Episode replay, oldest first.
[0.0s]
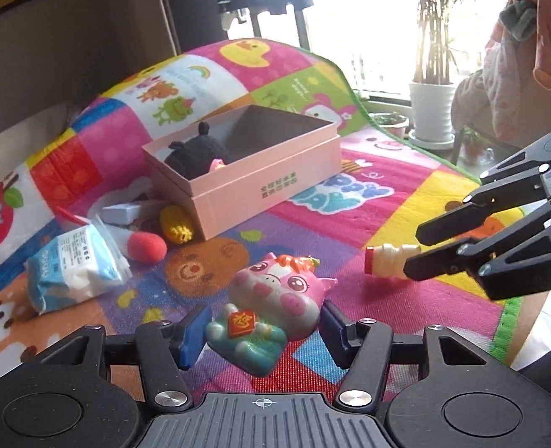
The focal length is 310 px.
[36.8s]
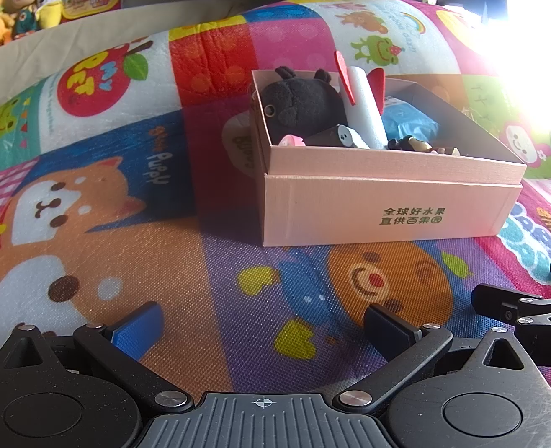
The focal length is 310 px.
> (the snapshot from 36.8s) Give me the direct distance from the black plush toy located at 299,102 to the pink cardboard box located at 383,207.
approx. 127 millimetres
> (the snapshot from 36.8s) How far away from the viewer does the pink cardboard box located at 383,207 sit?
approx. 186 millimetres
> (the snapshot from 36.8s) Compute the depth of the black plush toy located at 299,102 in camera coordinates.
approx. 257 millimetres
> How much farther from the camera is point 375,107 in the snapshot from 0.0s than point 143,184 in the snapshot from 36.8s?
1933 millimetres
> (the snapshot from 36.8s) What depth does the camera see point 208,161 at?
approx. 287 millimetres
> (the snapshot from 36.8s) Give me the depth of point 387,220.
approx. 193 millimetres
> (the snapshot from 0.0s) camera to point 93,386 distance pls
approx. 56 millimetres
